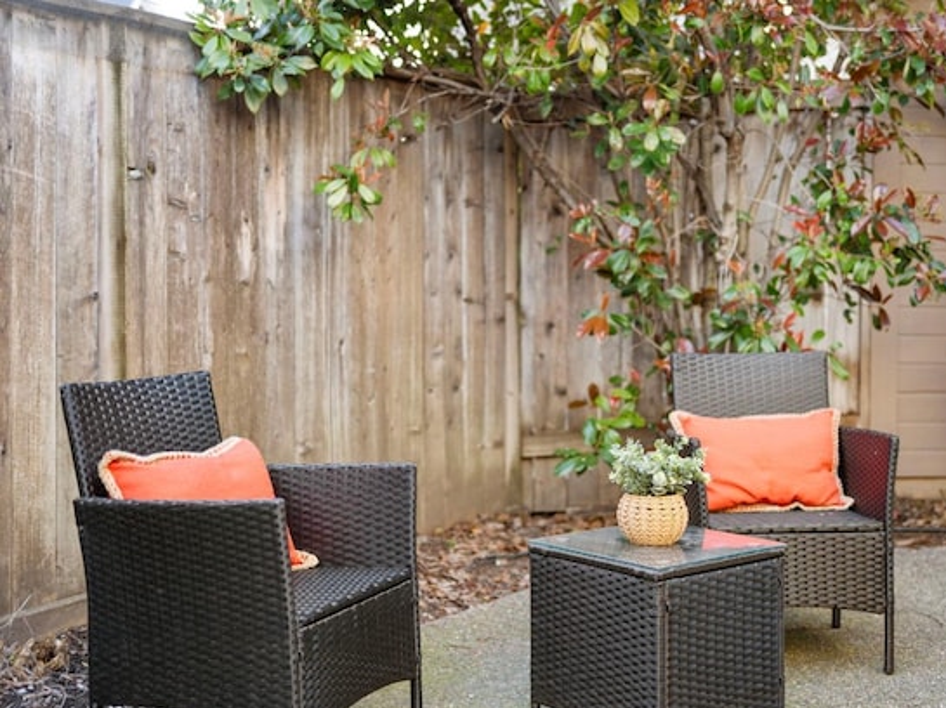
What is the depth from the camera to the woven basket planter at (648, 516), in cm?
268.0
